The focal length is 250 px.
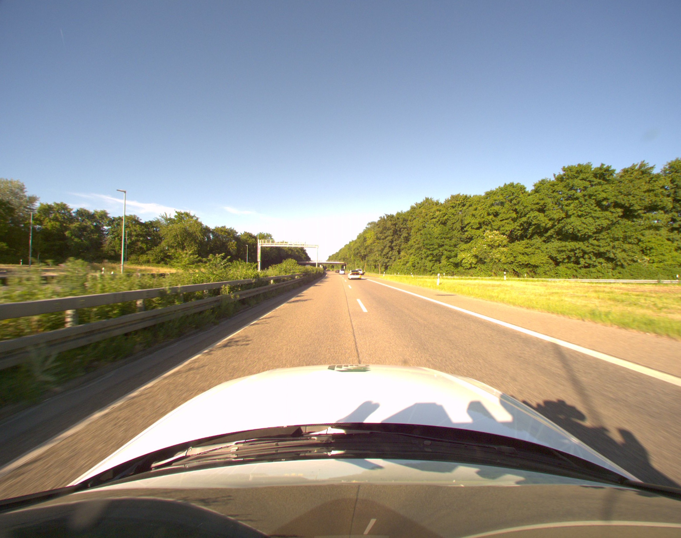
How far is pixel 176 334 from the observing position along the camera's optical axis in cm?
575

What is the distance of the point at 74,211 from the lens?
65478 millimetres

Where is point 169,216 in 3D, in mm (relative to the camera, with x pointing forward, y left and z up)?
(79103, 54720, 15746)

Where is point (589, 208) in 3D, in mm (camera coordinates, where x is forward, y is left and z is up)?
(28799, -27590, 6544)

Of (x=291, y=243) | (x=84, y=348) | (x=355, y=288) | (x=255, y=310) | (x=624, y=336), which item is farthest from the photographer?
(x=291, y=243)

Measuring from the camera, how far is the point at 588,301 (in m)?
12.0

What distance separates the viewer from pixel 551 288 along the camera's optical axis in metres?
18.0

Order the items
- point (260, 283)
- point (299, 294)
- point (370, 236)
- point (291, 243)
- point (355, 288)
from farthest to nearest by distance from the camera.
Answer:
1. point (291, 243)
2. point (370, 236)
3. point (355, 288)
4. point (299, 294)
5. point (260, 283)

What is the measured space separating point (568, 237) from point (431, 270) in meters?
20.1

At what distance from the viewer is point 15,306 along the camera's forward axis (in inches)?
126

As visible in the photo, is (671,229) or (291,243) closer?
(671,229)

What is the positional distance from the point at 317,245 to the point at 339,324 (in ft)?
213

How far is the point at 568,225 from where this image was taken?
30.6 m

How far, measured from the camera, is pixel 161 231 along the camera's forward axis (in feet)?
244

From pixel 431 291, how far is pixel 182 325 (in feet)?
49.4

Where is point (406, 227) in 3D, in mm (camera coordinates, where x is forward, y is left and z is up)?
(58975, -14244, 9213)

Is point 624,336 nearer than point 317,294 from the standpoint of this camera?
Yes

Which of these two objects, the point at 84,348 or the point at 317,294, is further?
the point at 317,294

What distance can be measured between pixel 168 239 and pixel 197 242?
7.37 meters

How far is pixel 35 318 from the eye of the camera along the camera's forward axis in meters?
3.66

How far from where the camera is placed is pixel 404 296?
14.3 m

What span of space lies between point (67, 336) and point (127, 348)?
90 centimetres

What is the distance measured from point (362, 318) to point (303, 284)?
60.4 feet
